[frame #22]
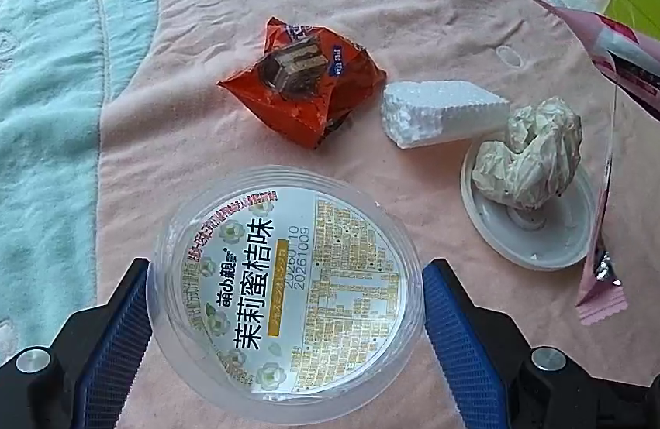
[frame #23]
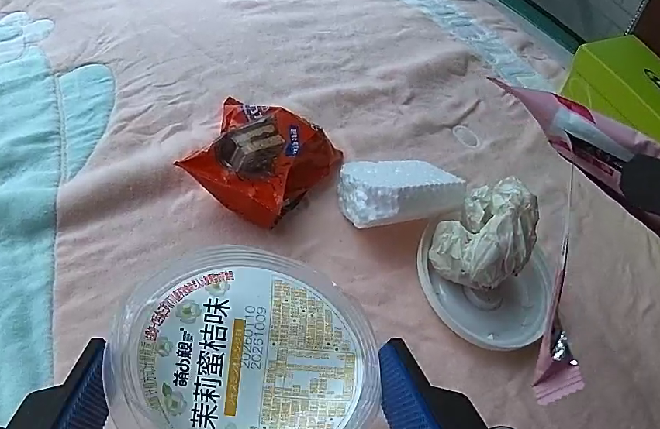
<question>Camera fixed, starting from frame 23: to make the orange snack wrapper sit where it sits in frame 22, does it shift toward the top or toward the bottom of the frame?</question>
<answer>Toward the top.</answer>
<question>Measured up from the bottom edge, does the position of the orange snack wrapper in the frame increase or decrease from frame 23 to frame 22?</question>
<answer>Increase.</answer>
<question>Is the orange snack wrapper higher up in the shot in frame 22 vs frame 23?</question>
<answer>Yes.</answer>
